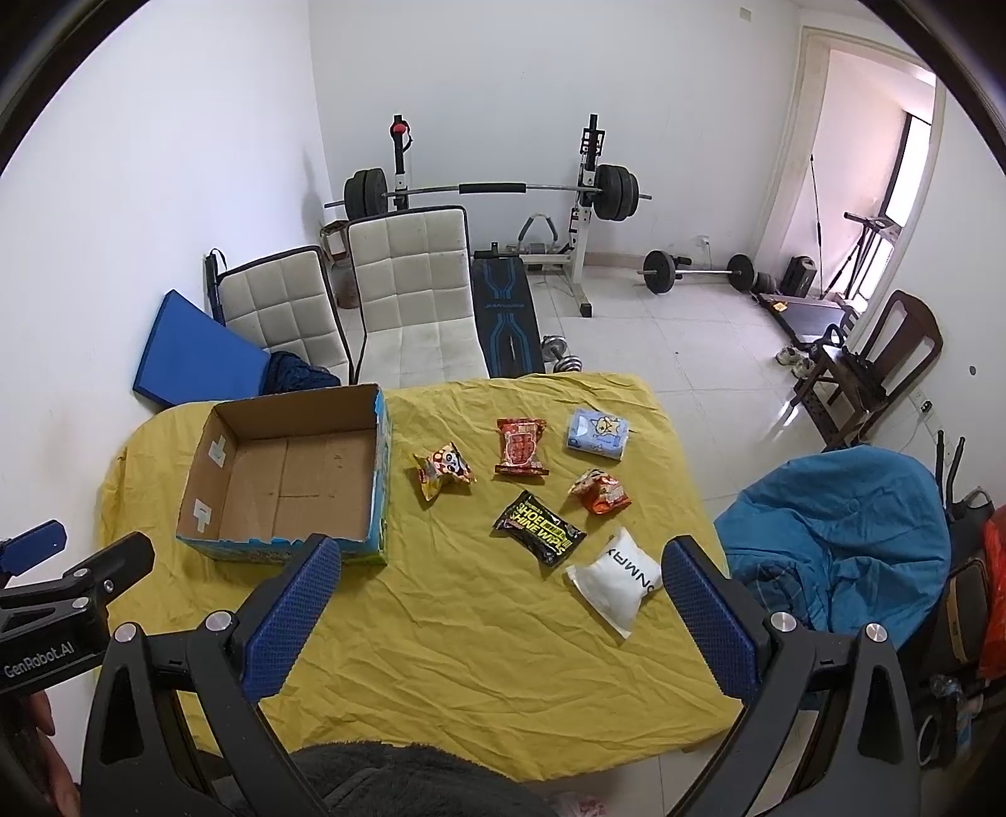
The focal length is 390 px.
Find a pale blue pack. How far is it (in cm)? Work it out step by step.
Pixel: (598, 434)
Edges: (568, 426), (627, 440)
Size in the image = √((627 − 568)² + (440 − 426)²) = 61 px
Real size ≈ 9.1 cm
Distance = focal length × real size ÷ size in the image = 390 × 9.1 ÷ 61 = 58.2 cm
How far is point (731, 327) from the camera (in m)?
2.010
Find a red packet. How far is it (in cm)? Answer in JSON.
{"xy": [520, 448], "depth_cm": 56.6}
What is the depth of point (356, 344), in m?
1.263
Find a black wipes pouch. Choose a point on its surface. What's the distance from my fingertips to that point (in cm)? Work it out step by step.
Where the fingertips would meet: pixel (503, 528), depth ≈ 12.9 cm
Black wipes pouch: pixel (539, 530), depth ≈ 48.6 cm
Forward = object depth − fingertip depth = 48.6 − 12.9 = 35.7 cm
Right of the fingertips ≈ 4.9 cm
Down from the fingertips ≈ 10.3 cm
Distance = √(forward² + right² + down²) = √(35.7² + 4.9² + 10.3²) = 37.5 cm
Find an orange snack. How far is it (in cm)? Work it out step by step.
Pixel: (599, 492)
Edges: (587, 509), (616, 478)
Size in the image = √((616 − 587)² + (509 − 478)²) = 42 px
Real size ≈ 5.7 cm
Distance = focal length × real size ÷ size in the image = 390 × 5.7 ÷ 42 = 52.9 cm
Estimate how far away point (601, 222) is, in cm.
201.7
